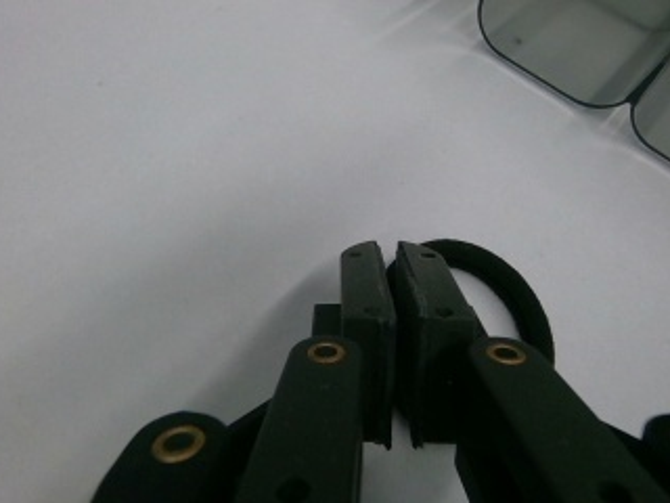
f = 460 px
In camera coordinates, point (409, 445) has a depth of 9.3 cm.
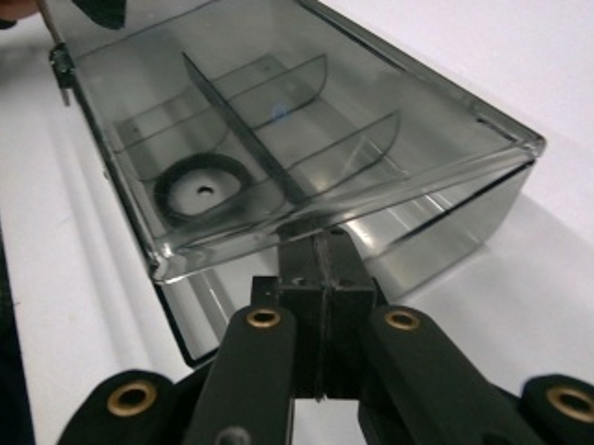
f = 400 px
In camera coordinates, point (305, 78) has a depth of 22.9 cm.
